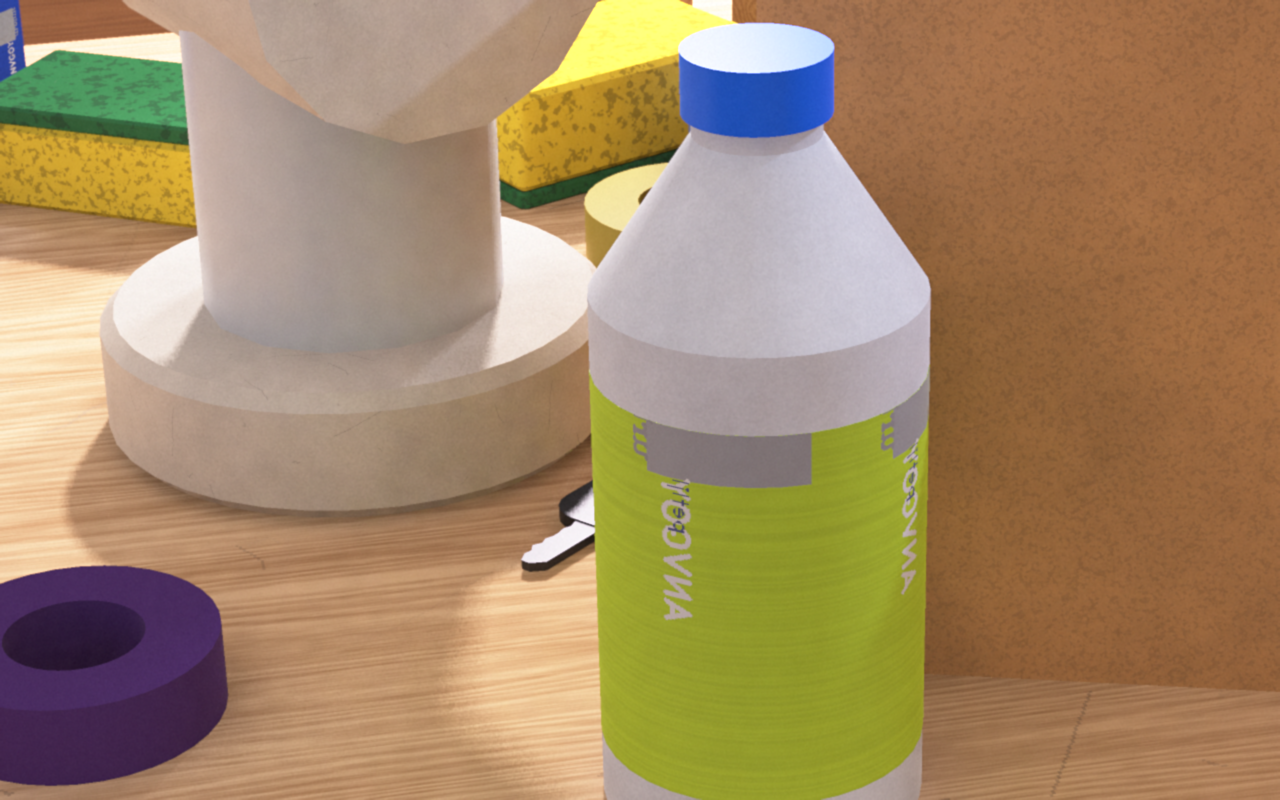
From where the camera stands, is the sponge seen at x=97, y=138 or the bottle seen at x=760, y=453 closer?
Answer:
That would be the bottle.
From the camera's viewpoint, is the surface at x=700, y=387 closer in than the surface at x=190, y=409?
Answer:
yep
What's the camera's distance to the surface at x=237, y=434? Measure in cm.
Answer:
I'd estimate 76.0 cm.
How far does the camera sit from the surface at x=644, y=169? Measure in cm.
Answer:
About 93.6 cm from the camera.
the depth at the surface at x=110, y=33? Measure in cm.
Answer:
Close to 339.0 cm.
